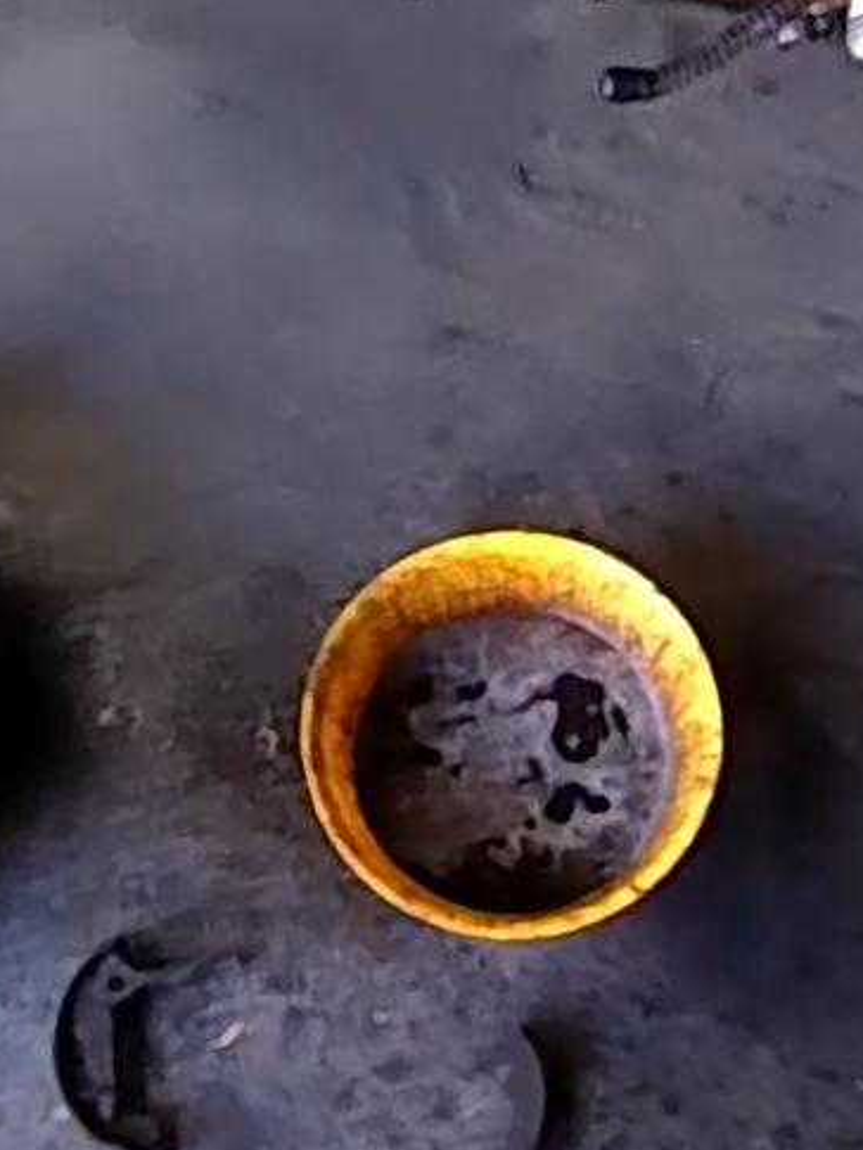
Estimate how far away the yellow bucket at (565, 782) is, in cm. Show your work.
Opposite edges: (297, 738), (728, 738)
Real size ~ 38.7 cm
Size in pixels = 728 - 297 = 431 px
Focal length ~ 1640 px
Distance from the camera = focal length * real size / size in pixels = 1640 * 38.7 / 431 = 147.3 cm
